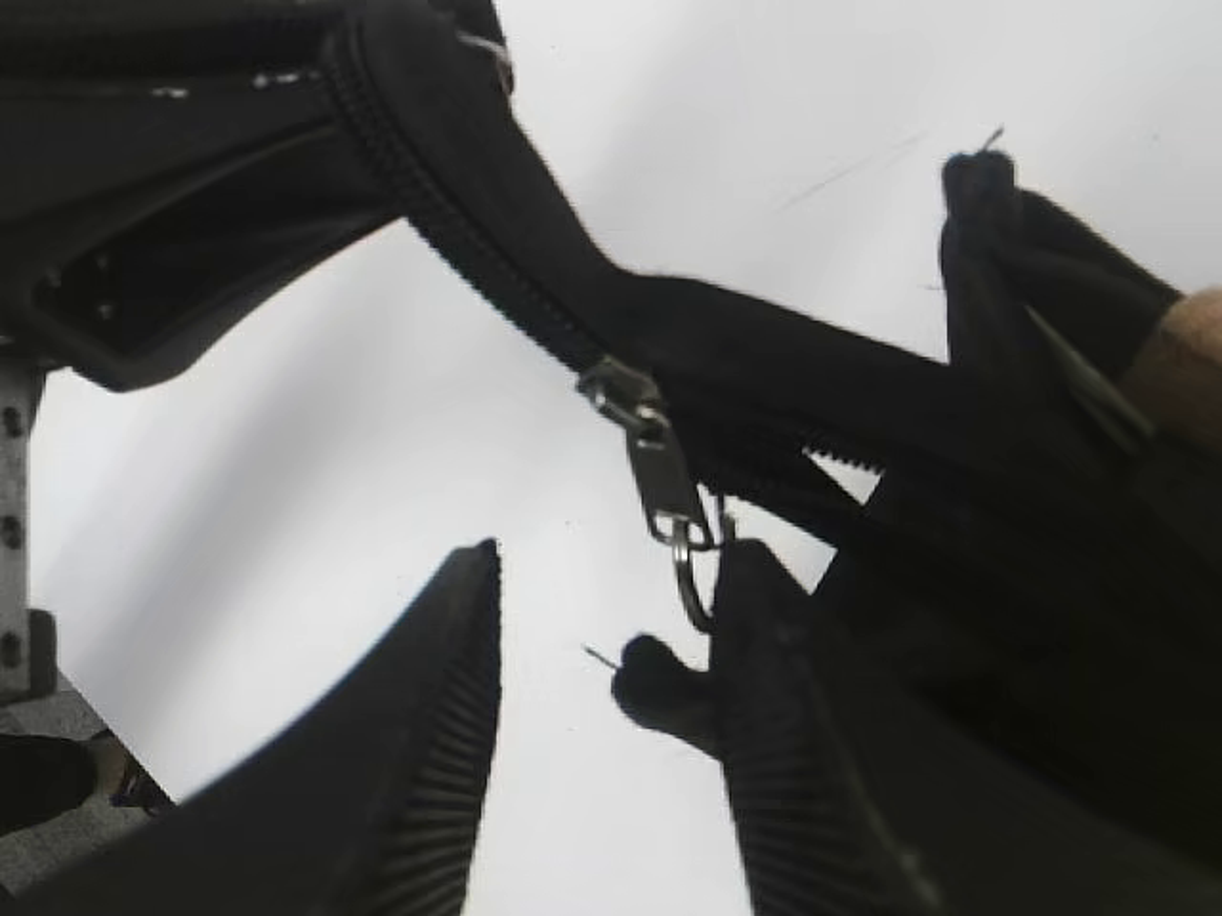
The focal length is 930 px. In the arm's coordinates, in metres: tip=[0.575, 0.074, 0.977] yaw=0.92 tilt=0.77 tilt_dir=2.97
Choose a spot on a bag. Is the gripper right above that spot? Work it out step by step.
Bag: at (948, 739)
Where the gripper would land: (851, 638)
Offset right in the image ≈ 0.043 m
Offset up in the image ≈ -0.011 m
Image right, in the arm's axes = (cos(yaw), sin(yaw)) = (cos(0.92), sin(0.92)) = (0.606, 0.796)
Image up, in the arm's axes = (-sin(yaw), cos(yaw)) = (-0.796, 0.606)
Move = offset right × image right + offset up × image up = 0.043 × (0.606, 0.796) + (-0.011) × (-0.796, 0.606) = (0.035, 0.028) m
New position = tip + move = (0.575, 0.074) + (0.035, 0.028) = (0.610, 0.102) m
Distance to move = √(0.035² + 0.028²) = 0.045 m
Lined up (within 0.02 m)? 0.045 ≥ 0.02, so no
